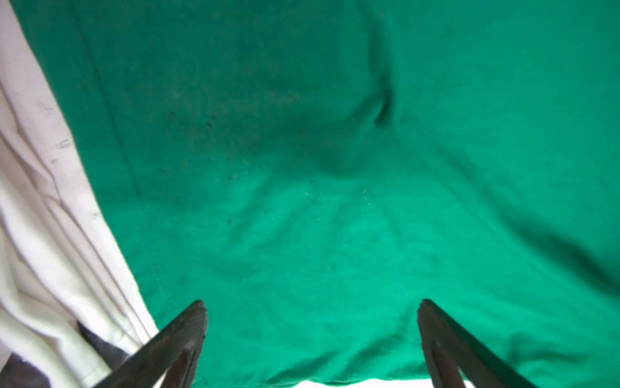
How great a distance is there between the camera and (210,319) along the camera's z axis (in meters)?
0.160

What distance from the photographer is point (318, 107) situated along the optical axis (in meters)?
0.115

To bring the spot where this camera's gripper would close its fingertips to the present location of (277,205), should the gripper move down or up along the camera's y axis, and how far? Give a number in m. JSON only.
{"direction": "up", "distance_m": 0.043}

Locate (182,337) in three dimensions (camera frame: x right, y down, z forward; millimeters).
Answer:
(-48, 51, 80)

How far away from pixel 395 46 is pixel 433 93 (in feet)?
0.103

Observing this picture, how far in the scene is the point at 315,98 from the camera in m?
0.113

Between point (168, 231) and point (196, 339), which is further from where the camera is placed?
point (168, 231)

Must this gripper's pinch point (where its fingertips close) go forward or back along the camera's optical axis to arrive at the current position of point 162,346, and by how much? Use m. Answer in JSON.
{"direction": "back", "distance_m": 0.023}

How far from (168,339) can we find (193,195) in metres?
0.072

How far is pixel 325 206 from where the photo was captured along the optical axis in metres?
0.135

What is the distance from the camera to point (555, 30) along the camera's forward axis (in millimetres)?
110

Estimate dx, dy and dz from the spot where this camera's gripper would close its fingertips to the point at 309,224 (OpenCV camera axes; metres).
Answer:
(0.000, -0.031, 0.045)

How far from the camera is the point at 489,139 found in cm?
12.8

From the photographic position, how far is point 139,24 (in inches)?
3.84

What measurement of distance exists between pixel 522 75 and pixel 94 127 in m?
0.226

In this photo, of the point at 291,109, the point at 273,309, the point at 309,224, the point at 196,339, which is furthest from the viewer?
the point at 273,309

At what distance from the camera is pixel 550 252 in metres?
0.162

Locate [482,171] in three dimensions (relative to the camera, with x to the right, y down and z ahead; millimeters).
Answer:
(106, -11, 135)

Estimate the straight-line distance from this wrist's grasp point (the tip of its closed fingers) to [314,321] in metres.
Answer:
0.087

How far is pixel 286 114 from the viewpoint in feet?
0.377

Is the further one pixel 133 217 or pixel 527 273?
pixel 527 273

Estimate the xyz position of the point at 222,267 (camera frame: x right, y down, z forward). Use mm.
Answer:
(-60, 48, 145)

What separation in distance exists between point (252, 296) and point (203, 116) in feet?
0.381

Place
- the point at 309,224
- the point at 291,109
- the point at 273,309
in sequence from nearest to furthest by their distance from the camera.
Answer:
the point at 291,109 → the point at 309,224 → the point at 273,309

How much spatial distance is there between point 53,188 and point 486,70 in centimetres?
24.1

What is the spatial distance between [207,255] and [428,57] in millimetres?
166
